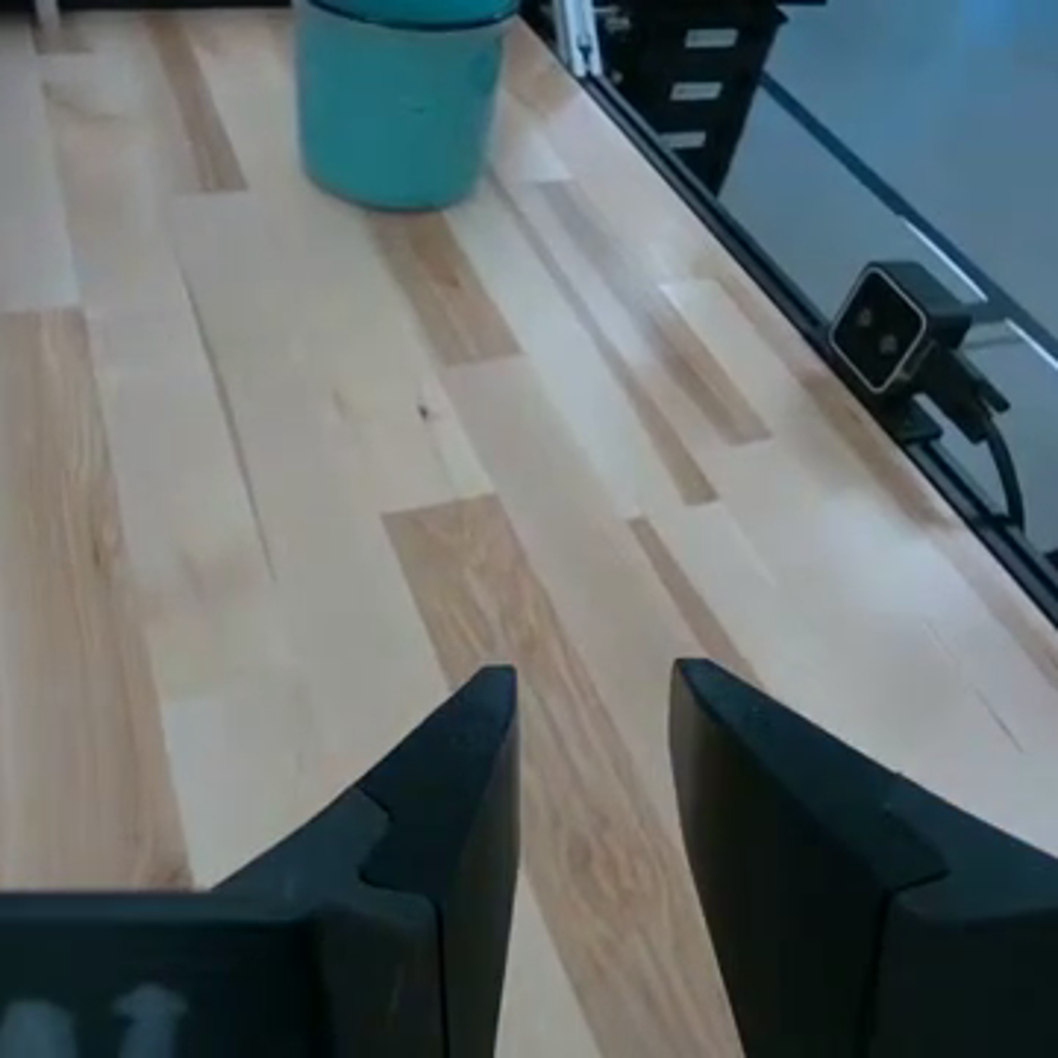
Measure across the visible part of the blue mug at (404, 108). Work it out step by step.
Actual size ≈ 9.3 cm
Edge pixels: (298, 101), (491, 114)
Size in the image = sqrt((491 - 298)^2 + (114 - 101)^2) = 193 px
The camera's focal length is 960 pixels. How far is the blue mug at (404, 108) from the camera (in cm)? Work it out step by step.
Distance from the camera = focal length * actual size / size in the image = 960 * 9.3 / 193 = 46.3 cm
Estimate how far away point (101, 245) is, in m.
0.43
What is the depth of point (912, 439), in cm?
41.8
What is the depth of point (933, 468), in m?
0.41
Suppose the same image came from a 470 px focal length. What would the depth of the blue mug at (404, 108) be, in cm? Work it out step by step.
Distance from the camera = focal length * actual size / size in the image = 470 * 9.3 / 193 = 22.6 cm
